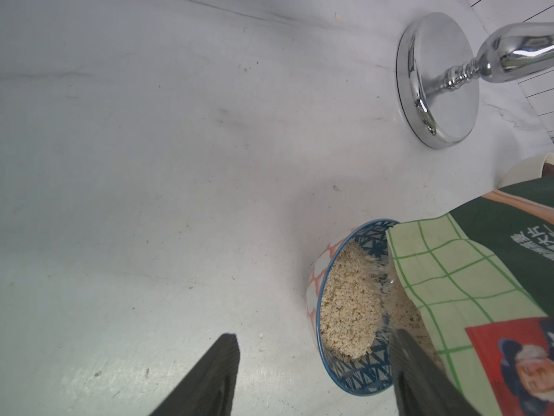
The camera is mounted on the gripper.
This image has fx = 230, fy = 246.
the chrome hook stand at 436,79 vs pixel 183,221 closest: pixel 183,221
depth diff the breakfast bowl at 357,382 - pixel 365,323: -3.1 cm
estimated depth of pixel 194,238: 16.5 cm
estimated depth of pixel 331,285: 19.0 cm
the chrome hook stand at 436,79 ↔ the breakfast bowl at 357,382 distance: 30.0 cm
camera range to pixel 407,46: 24.6 cm
